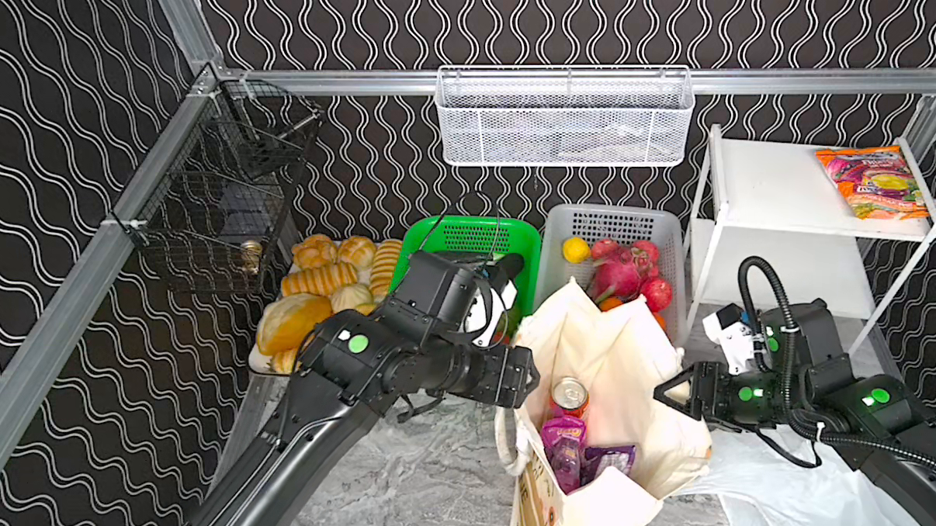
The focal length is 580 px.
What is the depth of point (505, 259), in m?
1.18
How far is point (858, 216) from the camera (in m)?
0.79
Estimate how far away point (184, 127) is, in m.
0.84
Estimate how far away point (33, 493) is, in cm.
62.0
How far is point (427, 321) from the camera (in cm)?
50.5
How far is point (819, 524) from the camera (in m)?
0.88
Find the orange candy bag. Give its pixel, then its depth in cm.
(875, 183), 81.1 cm
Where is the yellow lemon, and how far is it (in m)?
(575, 249), 1.176 m
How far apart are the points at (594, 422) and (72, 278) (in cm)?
72.2
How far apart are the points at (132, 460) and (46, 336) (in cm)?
23.0
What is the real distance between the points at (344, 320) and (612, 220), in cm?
79.2
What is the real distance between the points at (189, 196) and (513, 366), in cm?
63.7
